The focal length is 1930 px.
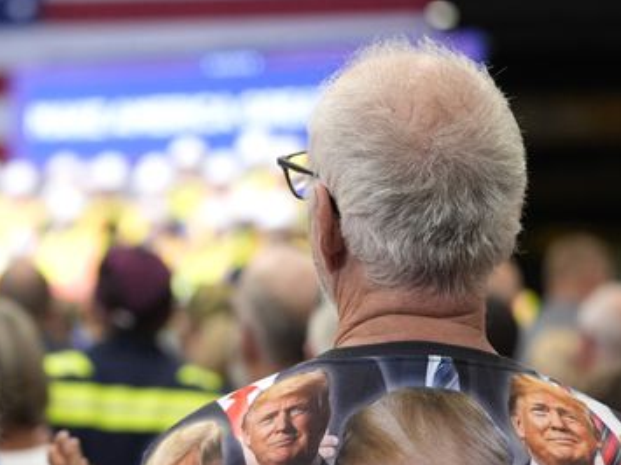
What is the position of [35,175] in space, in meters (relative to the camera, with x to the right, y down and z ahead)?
(-1.49, -0.31, 10.39)

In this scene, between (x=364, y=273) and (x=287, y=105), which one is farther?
(x=287, y=105)

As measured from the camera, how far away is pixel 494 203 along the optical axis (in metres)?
2.23

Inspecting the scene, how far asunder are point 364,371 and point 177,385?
11.5 ft

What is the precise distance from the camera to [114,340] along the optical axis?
5717mm

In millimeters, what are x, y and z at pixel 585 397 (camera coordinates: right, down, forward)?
(318, 192, 2262)

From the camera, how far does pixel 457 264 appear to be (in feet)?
7.27

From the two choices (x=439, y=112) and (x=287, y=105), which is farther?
(x=287, y=105)

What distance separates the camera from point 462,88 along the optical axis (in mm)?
2266

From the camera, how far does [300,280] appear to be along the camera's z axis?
16.3 ft

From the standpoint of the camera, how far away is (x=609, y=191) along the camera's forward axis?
39.6m

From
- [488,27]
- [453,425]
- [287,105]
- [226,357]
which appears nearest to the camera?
[453,425]

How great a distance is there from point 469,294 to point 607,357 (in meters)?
4.25

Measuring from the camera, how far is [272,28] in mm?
11446

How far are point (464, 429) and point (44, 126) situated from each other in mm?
9055

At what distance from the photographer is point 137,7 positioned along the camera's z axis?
1155 centimetres

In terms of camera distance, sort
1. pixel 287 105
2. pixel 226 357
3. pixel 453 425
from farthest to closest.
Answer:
pixel 287 105
pixel 226 357
pixel 453 425

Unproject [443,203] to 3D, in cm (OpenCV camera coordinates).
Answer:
(15, -3, 220)

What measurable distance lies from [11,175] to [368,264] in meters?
8.14

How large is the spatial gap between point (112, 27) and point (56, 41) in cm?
36

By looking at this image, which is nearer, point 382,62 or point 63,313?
point 382,62

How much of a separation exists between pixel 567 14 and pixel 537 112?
24.9 feet

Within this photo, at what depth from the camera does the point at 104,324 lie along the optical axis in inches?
229
